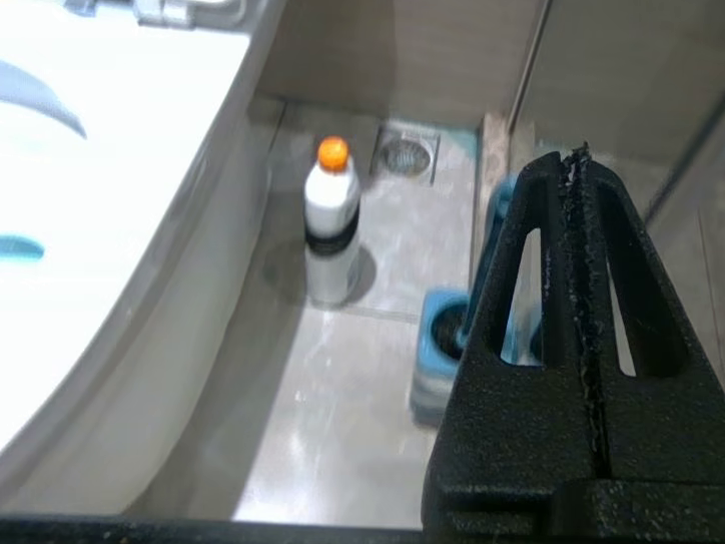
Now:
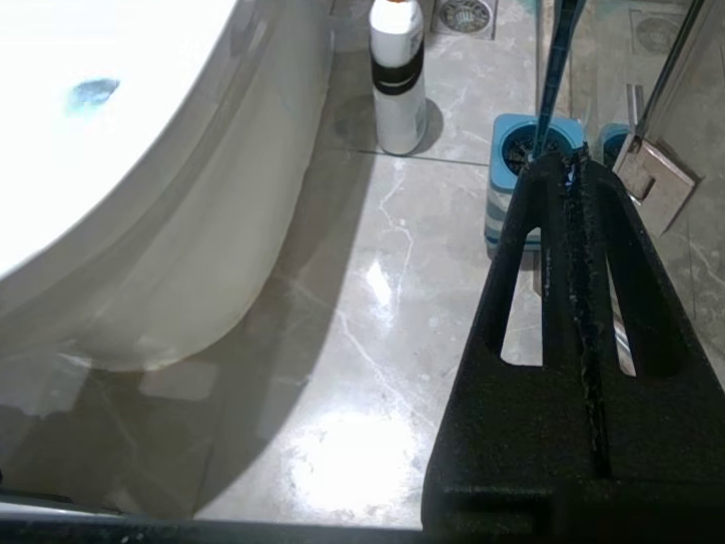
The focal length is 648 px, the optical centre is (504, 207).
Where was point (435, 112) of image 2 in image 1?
[368, 263]
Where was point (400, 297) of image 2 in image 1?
[318, 465]
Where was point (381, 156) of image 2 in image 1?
[309, 308]
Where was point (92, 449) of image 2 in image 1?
out of view
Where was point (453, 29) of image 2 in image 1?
[392, 171]
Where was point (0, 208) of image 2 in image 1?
out of view
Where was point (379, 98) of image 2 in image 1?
[310, 259]
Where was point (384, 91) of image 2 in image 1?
[316, 253]
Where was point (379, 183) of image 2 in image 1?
[305, 337]
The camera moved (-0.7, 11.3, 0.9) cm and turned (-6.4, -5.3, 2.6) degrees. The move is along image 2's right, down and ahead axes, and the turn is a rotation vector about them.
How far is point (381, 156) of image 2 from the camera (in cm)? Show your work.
Same point in image 1: (309, 308)
Lens distortion: small
With the camera's turn undone = (309, 308) rotated by (6.4, 5.3, -2.6) degrees = (378, 240)
Disparity in y = 240 - 156 = 84 px
Pixels from centre = 240 - 207 = 33 px
Depth = (focal length × move down - pixels from centre × move ahead) / disparity = (648 × 11.3 - 33 × 0.9) / 84 = (7322.4 - 29.7) / 84 = 7292.7 / 84 = 86.8 cm
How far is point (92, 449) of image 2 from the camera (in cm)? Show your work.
Same point in image 1: out of view, so can't triangulate
Estimated depth ≈ 66.1 cm
